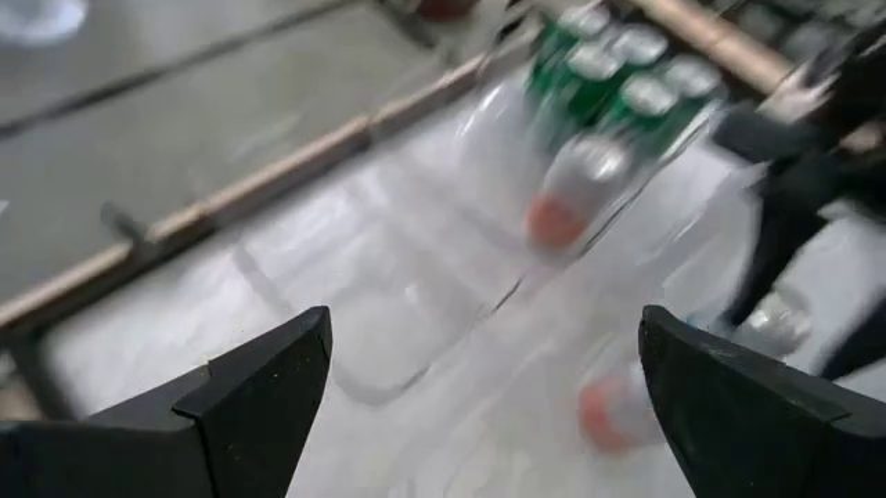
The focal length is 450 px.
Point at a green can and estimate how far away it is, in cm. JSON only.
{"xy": [634, 118], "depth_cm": 45.4}
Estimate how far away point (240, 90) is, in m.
1.706
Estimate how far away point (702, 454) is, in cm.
8.2
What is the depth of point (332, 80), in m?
1.807
